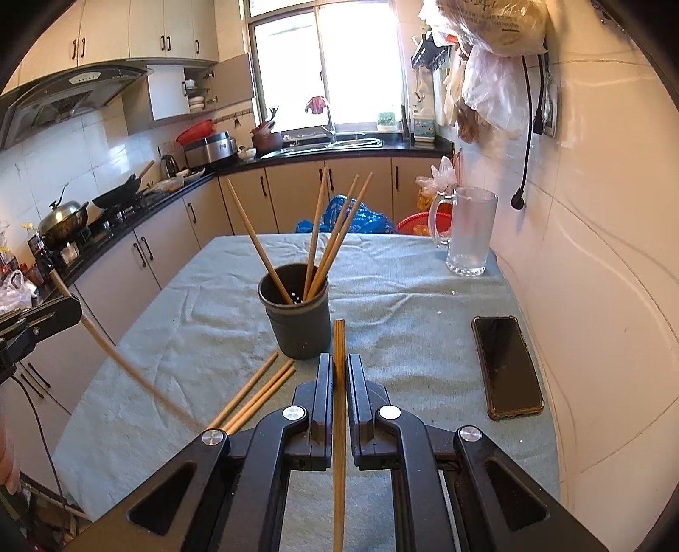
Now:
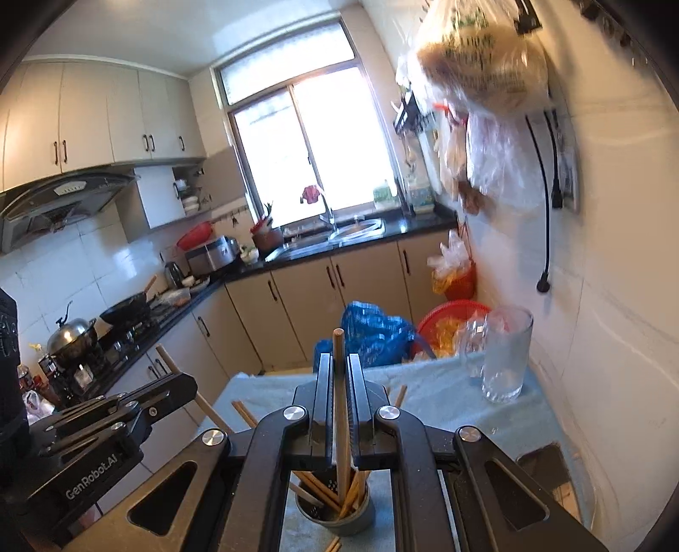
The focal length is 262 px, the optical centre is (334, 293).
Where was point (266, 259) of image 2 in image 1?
[262, 157]
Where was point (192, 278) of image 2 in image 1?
[186, 171]
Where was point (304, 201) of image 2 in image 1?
[308, 110]
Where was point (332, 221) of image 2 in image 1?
[333, 132]
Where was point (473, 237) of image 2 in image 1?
[464, 166]
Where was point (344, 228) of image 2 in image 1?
[343, 141]
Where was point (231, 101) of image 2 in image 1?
[254, 13]
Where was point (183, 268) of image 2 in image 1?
[180, 162]
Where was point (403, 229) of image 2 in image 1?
[400, 148]
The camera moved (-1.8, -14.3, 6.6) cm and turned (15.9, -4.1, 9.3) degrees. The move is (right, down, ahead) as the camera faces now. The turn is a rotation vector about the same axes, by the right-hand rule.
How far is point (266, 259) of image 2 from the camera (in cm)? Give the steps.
In image 1: (262, 157)
Lens distortion: too large to triangulate
Depth by eye ≈ 162.1 cm
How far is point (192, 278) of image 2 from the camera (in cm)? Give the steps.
In image 1: (186, 171)
Lens distortion: too large to triangulate
Depth by eye ≈ 157.5 cm
